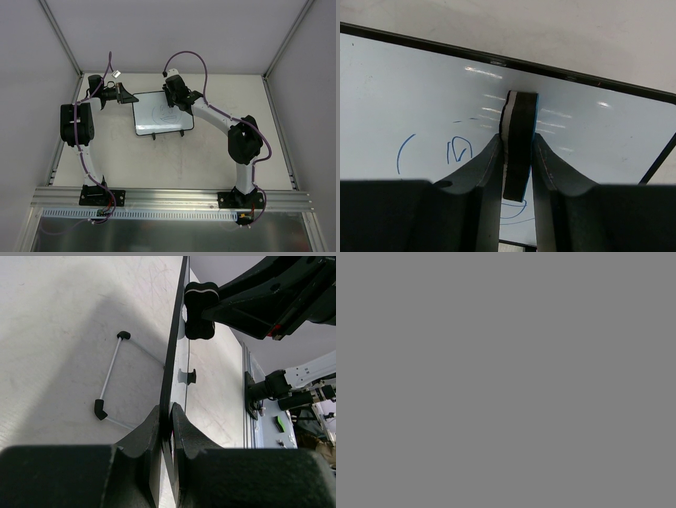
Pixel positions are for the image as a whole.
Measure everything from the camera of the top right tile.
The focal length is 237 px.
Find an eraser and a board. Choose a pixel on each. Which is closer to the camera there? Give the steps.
Eraser: pixel (520, 139), depth ≈ 12.9 cm
Board: pixel (609, 139), depth ≈ 16.4 cm
Compare the depths: 12.9 < 16.4
Closer: eraser
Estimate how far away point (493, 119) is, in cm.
17.1
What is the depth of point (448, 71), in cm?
15.6
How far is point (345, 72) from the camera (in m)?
0.170
